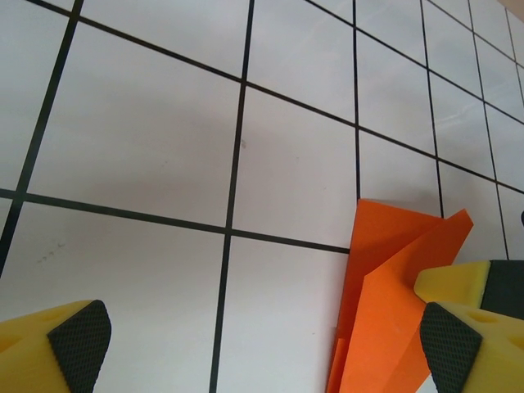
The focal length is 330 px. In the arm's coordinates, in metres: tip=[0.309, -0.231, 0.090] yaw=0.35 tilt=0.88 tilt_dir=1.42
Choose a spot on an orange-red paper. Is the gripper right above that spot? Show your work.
Orange-red paper: at (397, 243)
Going straight down, the gripper lands at: (181, 306)
Gap right in the image ≈ 0.160 m
Gap up in the image ≈ 0.043 m
Image right, in the arm's axes = (cos(yaw), sin(yaw)) = (cos(0.35), sin(0.35)) = (0.939, 0.343)
Image up, in the arm's axes = (-sin(yaw), cos(yaw)) = (-0.343, 0.939)
Move = gap right × image right + gap up × image up = 0.160 × (0.939, 0.343) + 0.043 × (-0.343, 0.939) = (0.135, 0.095) m
Target = tip + move = (0.309, -0.231) + (0.135, 0.095) = (0.444, -0.136) m
Length of the move = √(0.135² + 0.095²) = 0.165 m
Lined up (within 0.02 m)? 0.165 ≥ 0.02, so no
